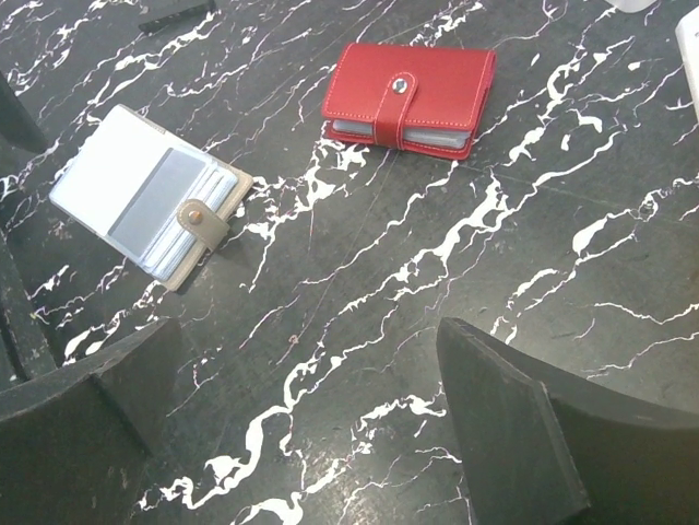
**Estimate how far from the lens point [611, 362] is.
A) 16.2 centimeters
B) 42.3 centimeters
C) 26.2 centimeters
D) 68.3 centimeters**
C)

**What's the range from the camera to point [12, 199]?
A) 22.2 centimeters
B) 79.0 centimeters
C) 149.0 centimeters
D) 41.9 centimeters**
D)

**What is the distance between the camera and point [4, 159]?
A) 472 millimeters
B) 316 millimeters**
B)

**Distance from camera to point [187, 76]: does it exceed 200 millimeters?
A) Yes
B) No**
A)

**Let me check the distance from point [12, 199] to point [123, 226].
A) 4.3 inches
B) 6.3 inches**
B)

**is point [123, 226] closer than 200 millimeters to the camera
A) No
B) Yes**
A)

